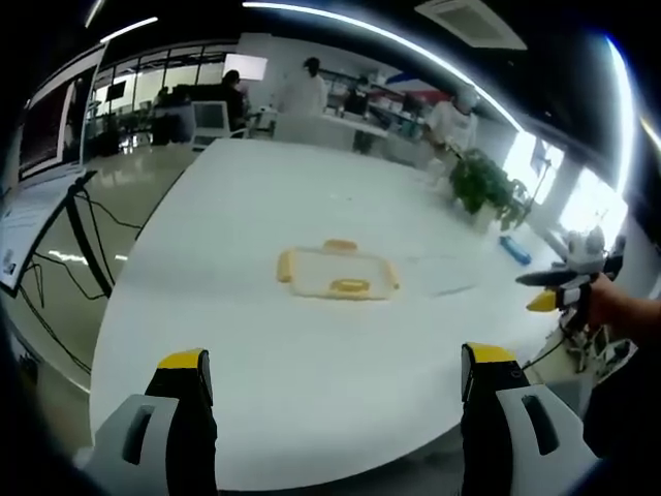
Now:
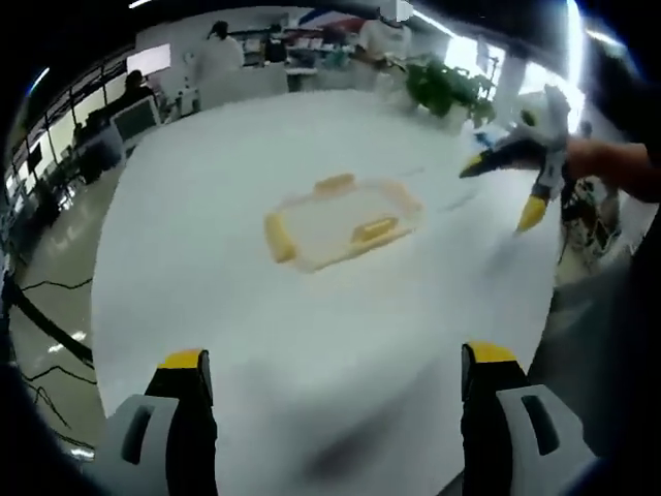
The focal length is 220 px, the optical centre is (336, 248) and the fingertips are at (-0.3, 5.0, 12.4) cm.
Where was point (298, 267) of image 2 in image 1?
[291, 289]
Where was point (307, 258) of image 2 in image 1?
[297, 287]
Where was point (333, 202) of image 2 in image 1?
[333, 257]
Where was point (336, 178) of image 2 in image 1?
[343, 241]
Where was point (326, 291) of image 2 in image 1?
[299, 311]
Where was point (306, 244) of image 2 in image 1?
[299, 278]
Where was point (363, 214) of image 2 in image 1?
[350, 273]
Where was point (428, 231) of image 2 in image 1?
[395, 304]
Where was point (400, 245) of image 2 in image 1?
[368, 305]
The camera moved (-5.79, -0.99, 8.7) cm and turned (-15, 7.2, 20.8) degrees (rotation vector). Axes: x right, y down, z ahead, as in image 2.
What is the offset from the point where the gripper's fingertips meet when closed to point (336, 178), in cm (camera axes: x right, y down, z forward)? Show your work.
Match in image 1: (343, 241)
Lens distortion: small
Corrected for the turn = (343, 241) rotated by (15, -7.2, -20.8) degrees = (302, 186)
Disparity in x = 302 − 336 = -34 px
Pixels from centre = 302 − 336 = -34 px
Depth = (focal length × move right − pixels from centre × move ahead) / disparity = (220 × (-5.79) − (-34) × 8.7) / (-34) = (-1273.8 − (-295.8)) / (-34) = -978 / (-34) = 28.8 cm
Right of the camera ≈ -0.1 cm
Down from the camera ≈ -9.6 cm
Offset = (right, down, depth) − fingertips = (-0.1, -9.6, 28.8) − (-0.3, 5.0, 12.4) = (0.2, -14.6, 16.4) cm
Between the fingers? no
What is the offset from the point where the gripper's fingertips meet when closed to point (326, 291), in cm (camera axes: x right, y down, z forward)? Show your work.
Match in image 1: (299, 311)
Lens distortion: small
Corrected for the turn = (299, 311) rotated by (15, -7.2, -20.8) degrees = (287, 267)
Disparity in x = 287 − 326 = -39 px
Pixels from centre = 287 − 336 = -49 px
Depth = (focal length × move right − pixels from centre × move ahead) / disparity = (220 × (-5.79) − (-49) × 8.7) / (-39) = (-1273.8 − (-426.3)) / (-39) = -847.5 / (-39) = 21.7 cm
Right of the camera = (x − centre x) × depth / focal length = (326 − 336) × 21.7 / 220 = -1.0 cm
Down from the camera = (y − centre y) × depth / focal length = (291 − 248) × 21.7 / 220 = 4.2 cm
Offset = (right, down, depth) − fingertips = (-1.0, 4.2, 21.7) − (-0.3, 5.0, 12.4) = (-0.7, -0.8, 9.3) cm
Between the fingers? no
